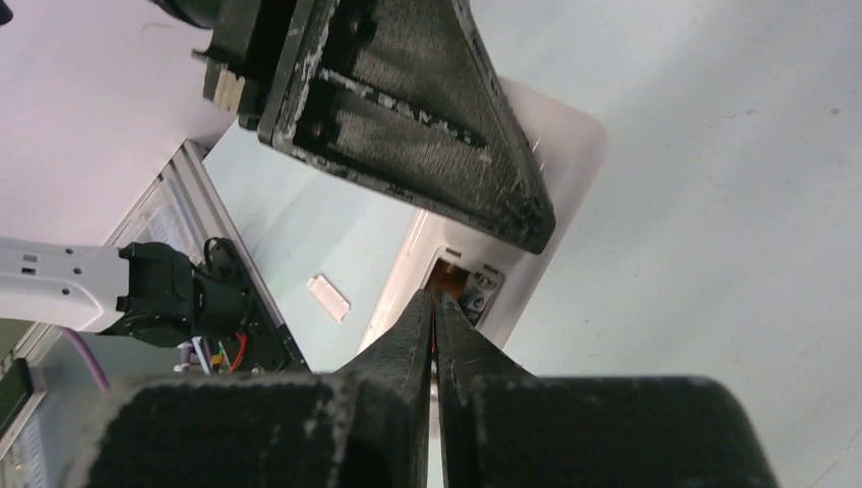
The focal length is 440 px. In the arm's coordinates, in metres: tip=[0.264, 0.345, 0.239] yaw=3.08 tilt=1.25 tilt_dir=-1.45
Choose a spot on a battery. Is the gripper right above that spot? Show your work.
Battery: at (480, 287)
Spot straight below the gripper: (569, 348)
Gap right in the image ≈ 0.016 m, ignoring height (the point only appears left of the landing spot because of the viewpoint)
Gap up in the image ≈ 0.002 m
Image right, in the arm's axes = (cos(yaw), sin(yaw)) = (cos(3.08), sin(3.08)) = (-0.998, 0.062)
Image up, in the arm's axes = (-sin(yaw), cos(yaw)) = (-0.062, -0.998)
Move = gap right × image right + gap up × image up = 0.016 × (-0.998, 0.062) + 0.002 × (-0.062, -0.998) = (-0.016, -0.001) m
Target = tip + move = (0.264, 0.345) + (-0.016, -0.001) = (0.248, 0.344) m
Distance to move = √((-0.016)² + (-0.001)²) = 0.016 m
Lined up (within 0.02 m)? 0.016 < 0.02, so yes
